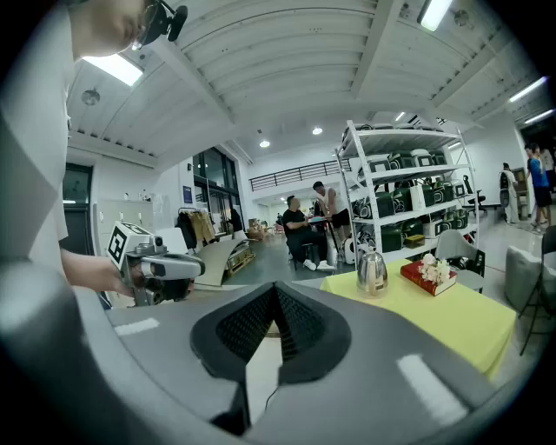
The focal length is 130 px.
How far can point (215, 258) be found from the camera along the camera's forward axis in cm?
248.4

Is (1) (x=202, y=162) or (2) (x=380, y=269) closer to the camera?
(2) (x=380, y=269)

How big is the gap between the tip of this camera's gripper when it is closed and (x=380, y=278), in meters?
0.654

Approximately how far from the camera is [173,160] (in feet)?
6.887

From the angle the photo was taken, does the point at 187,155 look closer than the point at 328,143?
Yes

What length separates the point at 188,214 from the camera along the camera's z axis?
8.907ft

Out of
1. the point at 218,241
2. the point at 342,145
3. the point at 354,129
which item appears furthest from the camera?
the point at 218,241

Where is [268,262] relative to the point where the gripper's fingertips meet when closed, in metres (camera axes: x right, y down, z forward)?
(-0.147, 0.977, 2.774)

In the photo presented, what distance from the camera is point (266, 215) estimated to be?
6970 millimetres

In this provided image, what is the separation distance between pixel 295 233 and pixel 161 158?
9.959ft

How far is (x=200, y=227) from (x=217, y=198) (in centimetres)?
206.6

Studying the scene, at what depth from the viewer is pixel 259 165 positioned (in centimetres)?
676.1

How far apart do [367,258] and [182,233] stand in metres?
2.852

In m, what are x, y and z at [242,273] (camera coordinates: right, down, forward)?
(-0.655, 1.116, 2.467)

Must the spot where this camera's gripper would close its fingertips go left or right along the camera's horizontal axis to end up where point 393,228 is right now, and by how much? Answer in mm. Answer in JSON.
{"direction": "right", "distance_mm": 1238}

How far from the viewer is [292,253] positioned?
2063 mm

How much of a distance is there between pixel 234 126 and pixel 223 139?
0.326 meters

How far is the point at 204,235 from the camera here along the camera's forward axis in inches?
127.02

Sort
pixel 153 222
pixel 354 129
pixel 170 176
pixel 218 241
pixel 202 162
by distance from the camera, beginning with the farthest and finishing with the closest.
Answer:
pixel 202 162, pixel 218 241, pixel 170 176, pixel 153 222, pixel 354 129

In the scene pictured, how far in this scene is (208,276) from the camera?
7.051 feet

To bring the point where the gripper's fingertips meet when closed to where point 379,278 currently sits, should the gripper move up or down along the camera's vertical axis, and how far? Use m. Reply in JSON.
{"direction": "down", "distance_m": 0.227}

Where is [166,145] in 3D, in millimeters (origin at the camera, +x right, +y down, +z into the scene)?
(-1978, -1301, 1798)

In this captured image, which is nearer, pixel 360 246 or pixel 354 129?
pixel 354 129

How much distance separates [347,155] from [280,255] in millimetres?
2667

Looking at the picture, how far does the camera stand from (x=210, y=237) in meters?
3.276

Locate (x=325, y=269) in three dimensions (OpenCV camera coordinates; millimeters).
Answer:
(753, 796, 1848)

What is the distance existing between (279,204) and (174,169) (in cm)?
498.0
